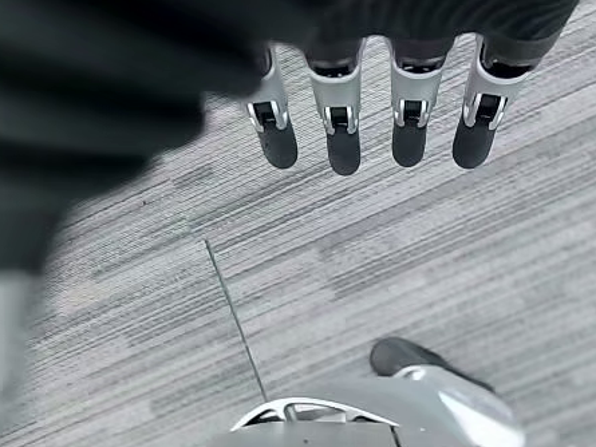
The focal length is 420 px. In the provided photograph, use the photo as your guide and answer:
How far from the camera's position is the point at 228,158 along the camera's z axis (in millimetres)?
675

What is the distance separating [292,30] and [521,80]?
8.1cm

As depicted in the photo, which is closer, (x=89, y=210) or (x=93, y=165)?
(x=93, y=165)

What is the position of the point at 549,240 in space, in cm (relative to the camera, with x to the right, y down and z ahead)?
(34.3, 2.3, 55.8)

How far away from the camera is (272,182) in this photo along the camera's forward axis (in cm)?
65.3

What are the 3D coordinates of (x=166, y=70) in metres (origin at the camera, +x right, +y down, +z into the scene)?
(-0.020, -0.024, 0.070)

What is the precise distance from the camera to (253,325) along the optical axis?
0.621m

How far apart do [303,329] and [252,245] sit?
0.486ft

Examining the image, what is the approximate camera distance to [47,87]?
0.240ft

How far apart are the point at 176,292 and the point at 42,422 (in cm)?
29.4

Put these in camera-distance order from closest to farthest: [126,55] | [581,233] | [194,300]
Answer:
1. [126,55]
2. [581,233]
3. [194,300]

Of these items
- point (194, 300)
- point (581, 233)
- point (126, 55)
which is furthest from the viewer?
point (194, 300)

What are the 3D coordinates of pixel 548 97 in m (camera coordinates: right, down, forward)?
(0.353, -0.178, 0.595)

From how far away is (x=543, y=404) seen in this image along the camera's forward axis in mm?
521

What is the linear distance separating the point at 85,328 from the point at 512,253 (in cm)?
64.9

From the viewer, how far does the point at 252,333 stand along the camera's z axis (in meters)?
0.620

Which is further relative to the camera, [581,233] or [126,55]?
[581,233]

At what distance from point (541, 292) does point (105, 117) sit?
60.3 cm

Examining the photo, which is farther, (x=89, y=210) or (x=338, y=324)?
(x=89, y=210)

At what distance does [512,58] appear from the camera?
0.104m

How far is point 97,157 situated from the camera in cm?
8.6

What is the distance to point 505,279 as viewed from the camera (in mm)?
560

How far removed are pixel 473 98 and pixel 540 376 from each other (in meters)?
0.533
